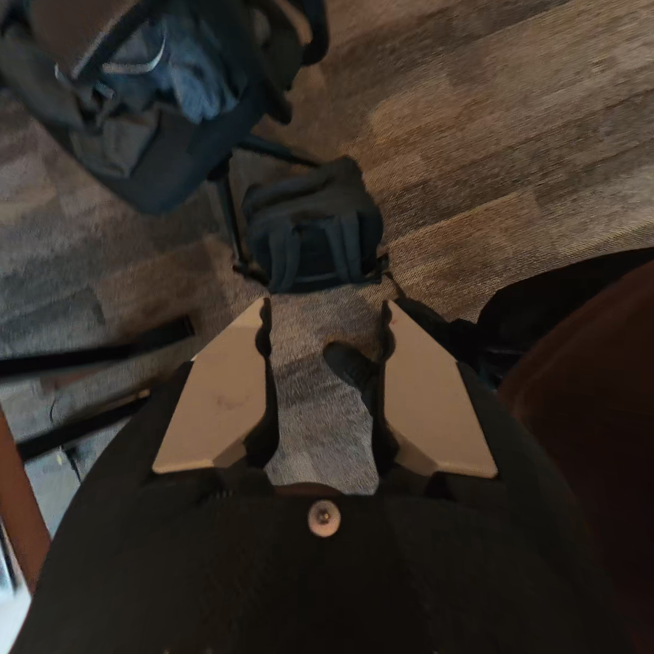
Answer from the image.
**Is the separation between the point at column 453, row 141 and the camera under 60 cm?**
no

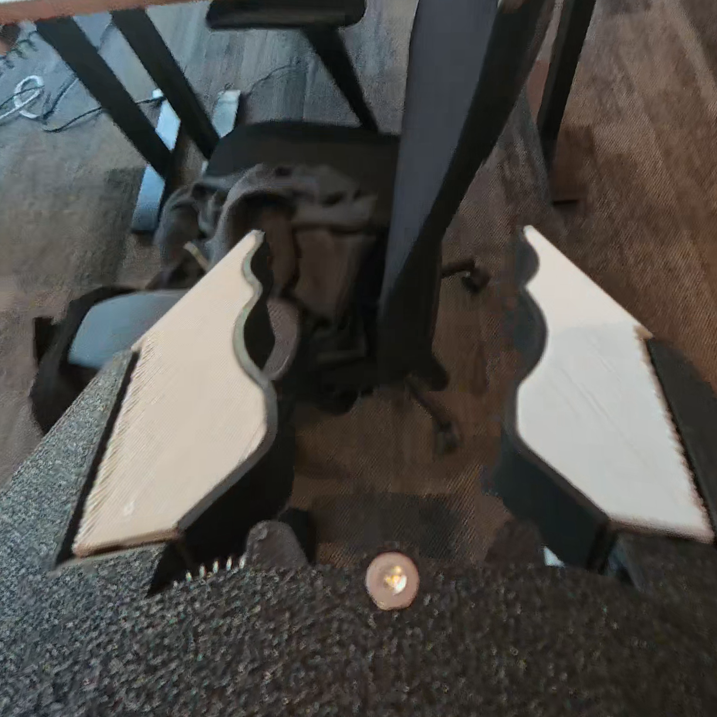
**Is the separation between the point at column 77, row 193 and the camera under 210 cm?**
yes

